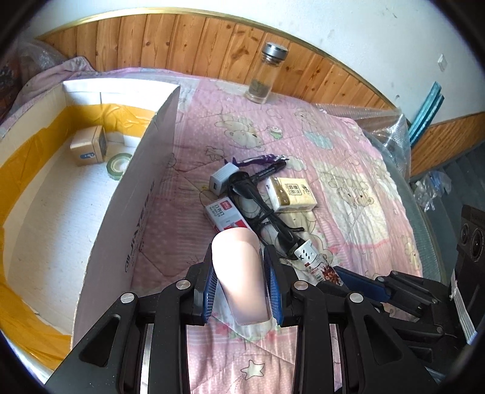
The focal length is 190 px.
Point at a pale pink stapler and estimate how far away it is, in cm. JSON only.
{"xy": [239, 272], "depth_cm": 8.5}
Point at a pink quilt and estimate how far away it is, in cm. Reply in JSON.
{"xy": [348, 188], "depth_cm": 39.5}
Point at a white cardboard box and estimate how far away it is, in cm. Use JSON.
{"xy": [145, 181], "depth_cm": 16.4}
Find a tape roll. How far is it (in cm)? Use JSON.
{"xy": [116, 165], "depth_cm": 23.4}
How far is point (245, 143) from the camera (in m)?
0.359
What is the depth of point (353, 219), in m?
0.337
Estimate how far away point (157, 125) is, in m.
0.164
